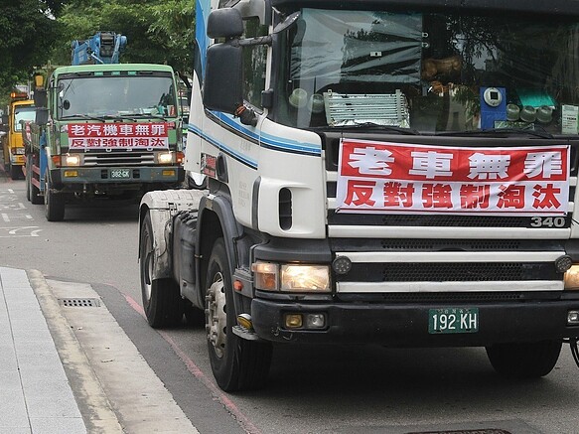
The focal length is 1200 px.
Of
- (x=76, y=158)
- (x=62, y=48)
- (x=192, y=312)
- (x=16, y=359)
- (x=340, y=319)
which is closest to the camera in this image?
(x=340, y=319)

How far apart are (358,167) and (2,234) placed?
43.2ft

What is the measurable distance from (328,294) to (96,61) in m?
18.1

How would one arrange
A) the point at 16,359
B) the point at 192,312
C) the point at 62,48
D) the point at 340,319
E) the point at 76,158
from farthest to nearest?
the point at 62,48
the point at 76,158
the point at 192,312
the point at 16,359
the point at 340,319

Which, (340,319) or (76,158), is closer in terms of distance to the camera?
(340,319)

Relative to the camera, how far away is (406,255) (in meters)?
6.70

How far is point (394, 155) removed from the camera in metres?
6.66

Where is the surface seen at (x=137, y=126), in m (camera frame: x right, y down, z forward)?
(-2.50, -1.49, 19.69)

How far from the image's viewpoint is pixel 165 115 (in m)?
19.8

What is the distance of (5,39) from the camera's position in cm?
3841

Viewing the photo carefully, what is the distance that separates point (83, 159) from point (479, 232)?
1384 centimetres

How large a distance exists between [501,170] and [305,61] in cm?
127

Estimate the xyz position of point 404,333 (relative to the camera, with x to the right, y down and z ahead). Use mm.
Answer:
(647, 653, 6722)

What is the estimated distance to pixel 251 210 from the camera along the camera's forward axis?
6.91 metres

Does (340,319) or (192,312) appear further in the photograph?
(192,312)

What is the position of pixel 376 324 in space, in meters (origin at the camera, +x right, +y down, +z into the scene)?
(0.49, 0.60, 6.67)

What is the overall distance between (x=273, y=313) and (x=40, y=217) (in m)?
16.0

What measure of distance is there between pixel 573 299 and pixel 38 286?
6453 mm

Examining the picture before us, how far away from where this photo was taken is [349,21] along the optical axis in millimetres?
6836

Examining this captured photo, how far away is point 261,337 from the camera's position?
22.4 feet

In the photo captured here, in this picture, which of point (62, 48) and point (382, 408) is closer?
point (382, 408)

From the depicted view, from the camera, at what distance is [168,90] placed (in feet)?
65.3

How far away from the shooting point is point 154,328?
10313mm
